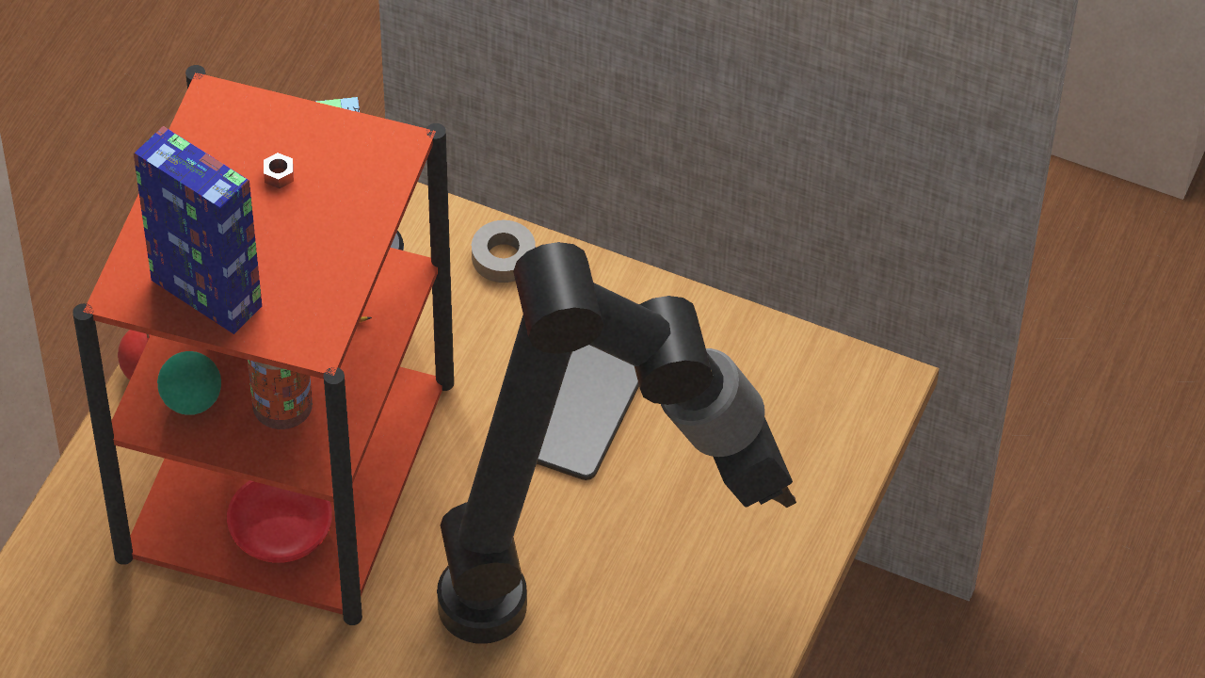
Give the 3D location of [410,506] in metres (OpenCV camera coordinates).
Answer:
(-0.182, 0.159, 3.607)

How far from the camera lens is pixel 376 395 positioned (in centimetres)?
343.7

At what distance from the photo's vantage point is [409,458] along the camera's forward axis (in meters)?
3.628

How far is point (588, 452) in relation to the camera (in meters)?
3.635

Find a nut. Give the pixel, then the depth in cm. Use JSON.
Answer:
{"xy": [278, 164], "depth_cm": 334.0}

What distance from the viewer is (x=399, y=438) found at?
3641mm

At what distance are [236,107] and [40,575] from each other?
1.653 feet

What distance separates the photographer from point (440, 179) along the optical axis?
341.5 cm

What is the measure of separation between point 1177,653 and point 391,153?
60.36 inches

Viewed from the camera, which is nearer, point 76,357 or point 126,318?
point 126,318

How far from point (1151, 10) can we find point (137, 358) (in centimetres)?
156.1

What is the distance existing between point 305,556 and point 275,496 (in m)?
0.069

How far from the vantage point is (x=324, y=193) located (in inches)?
131.06

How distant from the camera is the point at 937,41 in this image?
3.775 m

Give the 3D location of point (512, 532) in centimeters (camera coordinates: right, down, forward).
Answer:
(-8.1, 17.4, 341.4)

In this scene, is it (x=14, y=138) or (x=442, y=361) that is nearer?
(x=442, y=361)

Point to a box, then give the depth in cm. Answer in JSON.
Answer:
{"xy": [199, 229], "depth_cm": 314.5}

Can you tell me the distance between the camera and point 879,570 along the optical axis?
456.1 centimetres

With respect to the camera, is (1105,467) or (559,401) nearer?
(559,401)
